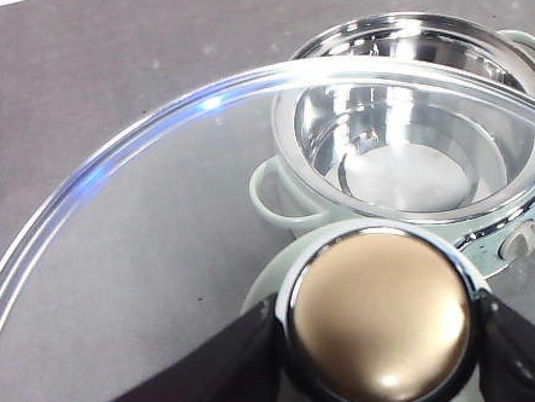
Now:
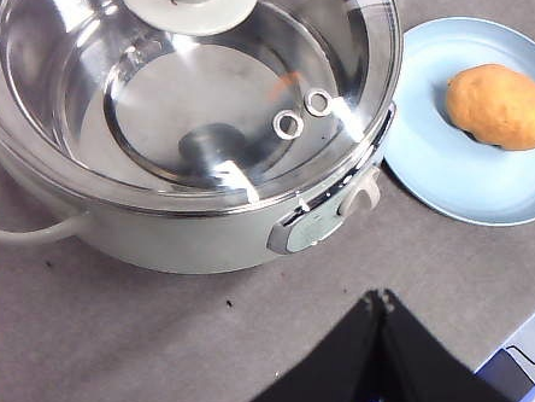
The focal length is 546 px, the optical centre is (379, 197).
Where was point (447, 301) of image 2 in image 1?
out of view
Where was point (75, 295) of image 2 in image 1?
hidden
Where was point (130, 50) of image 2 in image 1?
[363, 135]
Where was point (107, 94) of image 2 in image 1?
[342, 162]
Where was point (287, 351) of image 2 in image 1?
hidden
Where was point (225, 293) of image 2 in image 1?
hidden
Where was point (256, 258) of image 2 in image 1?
hidden
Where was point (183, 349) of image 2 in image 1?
hidden
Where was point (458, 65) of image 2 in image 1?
out of view
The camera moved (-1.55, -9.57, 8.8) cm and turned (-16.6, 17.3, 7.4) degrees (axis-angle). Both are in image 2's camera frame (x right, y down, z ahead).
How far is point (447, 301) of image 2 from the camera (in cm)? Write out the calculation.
Match in image 1: out of view, so can't triangulate
Estimated depth ≈ 42.4 cm
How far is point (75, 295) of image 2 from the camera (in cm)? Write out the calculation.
Match in image 1: hidden, so can't triangulate
Estimated depth ≈ 37.3 cm
